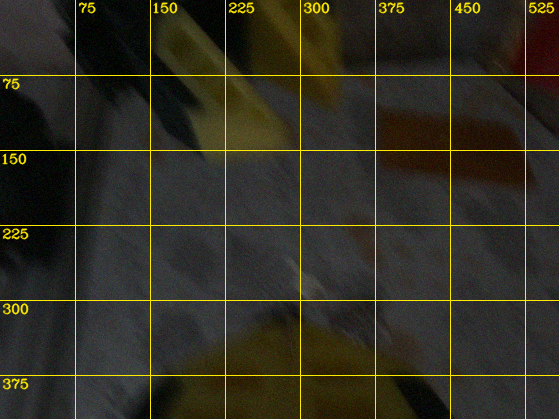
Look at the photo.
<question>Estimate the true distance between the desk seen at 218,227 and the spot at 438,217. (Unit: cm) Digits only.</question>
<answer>28.2</answer>
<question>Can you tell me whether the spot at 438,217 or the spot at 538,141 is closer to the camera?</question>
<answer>spot at 438,217</answer>
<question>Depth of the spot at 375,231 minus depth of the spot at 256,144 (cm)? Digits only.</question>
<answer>28.8</answer>
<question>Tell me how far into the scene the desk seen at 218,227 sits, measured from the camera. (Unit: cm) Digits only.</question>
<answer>41.9</answer>
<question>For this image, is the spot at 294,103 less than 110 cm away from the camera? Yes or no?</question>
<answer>yes</answer>
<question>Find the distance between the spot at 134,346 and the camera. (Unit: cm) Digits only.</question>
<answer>32.8</answer>
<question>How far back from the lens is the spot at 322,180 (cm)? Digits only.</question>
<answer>47.4</answer>
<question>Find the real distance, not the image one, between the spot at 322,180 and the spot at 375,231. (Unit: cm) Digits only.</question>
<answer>10.4</answer>
